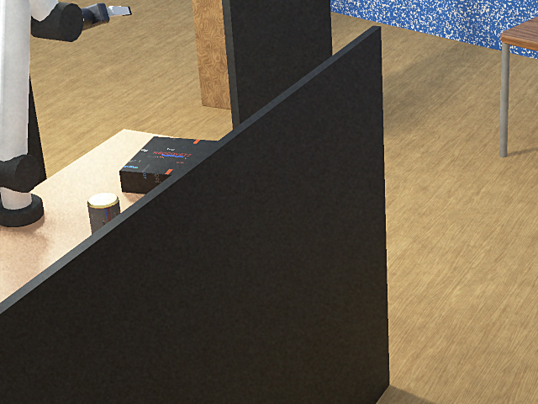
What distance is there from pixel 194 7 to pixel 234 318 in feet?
8.81

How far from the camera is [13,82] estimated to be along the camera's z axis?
254.6cm

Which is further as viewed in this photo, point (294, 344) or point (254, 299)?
point (294, 344)

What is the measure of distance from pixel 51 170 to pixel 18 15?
193.3 centimetres

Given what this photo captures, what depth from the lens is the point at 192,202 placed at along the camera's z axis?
202.1 cm

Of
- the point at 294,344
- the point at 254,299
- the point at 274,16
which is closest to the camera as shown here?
the point at 254,299

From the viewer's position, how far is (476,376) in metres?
3.06

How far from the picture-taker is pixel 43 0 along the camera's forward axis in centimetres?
253.8

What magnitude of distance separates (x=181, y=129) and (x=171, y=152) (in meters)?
1.90

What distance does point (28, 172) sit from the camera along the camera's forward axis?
260.0cm

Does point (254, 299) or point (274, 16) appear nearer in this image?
point (254, 299)

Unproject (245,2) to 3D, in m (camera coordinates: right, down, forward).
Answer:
(-0.081, -0.677, 3.999)

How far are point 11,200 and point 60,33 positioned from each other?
1.273 feet

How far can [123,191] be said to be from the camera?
274.9cm

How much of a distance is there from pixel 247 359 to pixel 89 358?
540 mm

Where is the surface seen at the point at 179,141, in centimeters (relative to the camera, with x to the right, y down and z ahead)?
(-21.7, -14.6, 285.7)

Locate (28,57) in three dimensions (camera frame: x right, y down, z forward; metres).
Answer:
(-0.523, -0.313, 2.559)

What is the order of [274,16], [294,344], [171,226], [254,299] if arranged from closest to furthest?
1. [171,226]
2. [254,299]
3. [294,344]
4. [274,16]

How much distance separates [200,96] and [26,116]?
96.11 inches

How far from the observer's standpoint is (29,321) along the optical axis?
167.2 cm

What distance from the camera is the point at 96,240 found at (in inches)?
70.46

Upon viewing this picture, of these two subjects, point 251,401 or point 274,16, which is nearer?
point 251,401

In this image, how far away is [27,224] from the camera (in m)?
2.62
